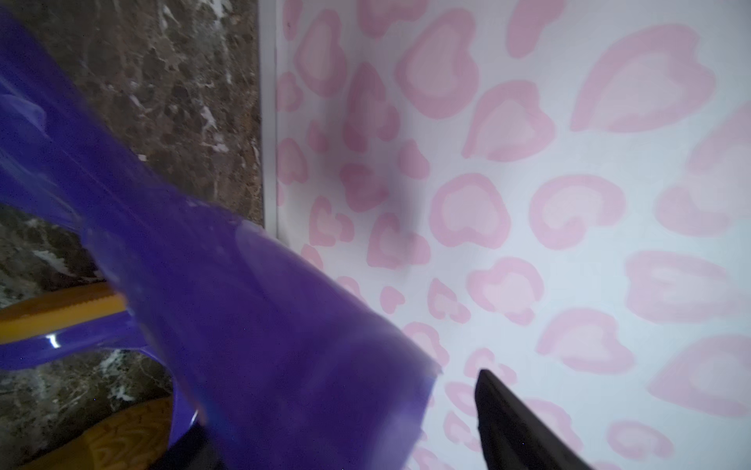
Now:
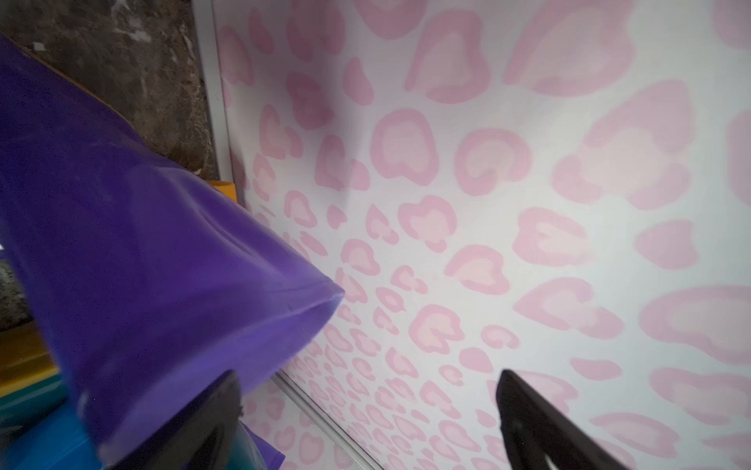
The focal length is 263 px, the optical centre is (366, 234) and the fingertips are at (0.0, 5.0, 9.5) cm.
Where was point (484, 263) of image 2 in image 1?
[591, 331]
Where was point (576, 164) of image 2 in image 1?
[683, 194]
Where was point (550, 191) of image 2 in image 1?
[658, 229]
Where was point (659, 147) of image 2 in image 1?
out of view
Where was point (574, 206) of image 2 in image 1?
[695, 242]
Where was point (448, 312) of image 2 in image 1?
[551, 408]
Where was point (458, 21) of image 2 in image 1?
[512, 90]
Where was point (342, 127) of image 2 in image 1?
[397, 203]
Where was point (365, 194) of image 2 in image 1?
[426, 268]
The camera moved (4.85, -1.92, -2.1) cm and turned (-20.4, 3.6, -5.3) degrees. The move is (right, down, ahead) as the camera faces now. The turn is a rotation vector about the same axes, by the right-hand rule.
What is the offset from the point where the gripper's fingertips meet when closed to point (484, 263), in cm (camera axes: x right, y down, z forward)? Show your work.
Same point in image 1: (591, 331)
Lens distortion: small
Without the rotation = (591, 331) rotated by (20.4, -3.6, 5.3) degrees = (545, 248)
Disparity in x = 545 - 484 = 61 px
Pixels from centre = 545 - 366 = 179 px
Depth = (focal length × move right - pixels from centre × move ahead) / disparity = (263 × 4.85 - 179 × (-2.1)) / 61 = (1275.55 - (-375.9)) / 61 = 1651.45 / 61 = 27.1 cm
Right of the camera ≈ 12.2 cm
Down from the camera ≈ 2.8 cm
From the fingertips = (right, down, depth) - fingertips = (12.2, 2.8, 27.1) - (0.0, 5.0, 9.5) = (12.2, -2.2, 17.6) cm
Would closing now pinch that exact spot? no
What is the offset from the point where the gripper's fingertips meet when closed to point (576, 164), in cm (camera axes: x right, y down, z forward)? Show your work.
Same point in image 1: (683, 194)
Lens distortion: small
Without the rotation = (683, 194) rotated by (20.4, -3.6, 5.3) degrees = (681, 127)
Disparity in x = 681 - 576 = 105 px
Pixels from centre = 681 - 366 = 315 px
Depth = (focal length × move right - pixels from centre × move ahead) / disparity = (263 × 4.85 - 315 × (-2.1)) / 105 = (1275.55 - (-661.5)) / 105 = 1937.05 / 105 = 18.4 cm
Right of the camera ≈ 14.8 cm
Down from the camera ≈ -4.6 cm
From the fingertips = (right, down, depth) - fingertips = (14.8, -4.6, 18.4) - (0.0, 5.0, 9.5) = (14.8, -9.6, 8.9) cm
Would closing now pinch that exact spot? no
